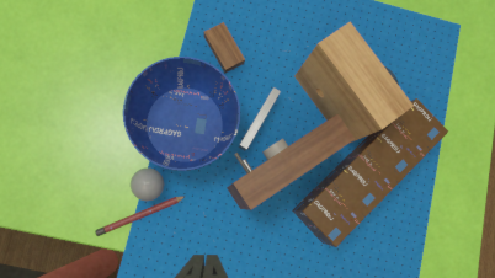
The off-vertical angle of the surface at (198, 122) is 90 degrees.
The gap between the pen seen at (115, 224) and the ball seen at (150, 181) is 1.0 cm.
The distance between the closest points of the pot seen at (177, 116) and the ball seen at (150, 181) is 1.1 cm.
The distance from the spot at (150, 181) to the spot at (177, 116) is 9.7 cm.
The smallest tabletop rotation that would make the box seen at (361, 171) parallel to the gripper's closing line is 43 degrees.
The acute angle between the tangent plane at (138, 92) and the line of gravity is 9 degrees.
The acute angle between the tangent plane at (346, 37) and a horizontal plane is 0 degrees.
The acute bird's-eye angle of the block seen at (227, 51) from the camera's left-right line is 60 degrees.
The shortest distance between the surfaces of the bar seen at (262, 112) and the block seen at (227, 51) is 5.2 cm.
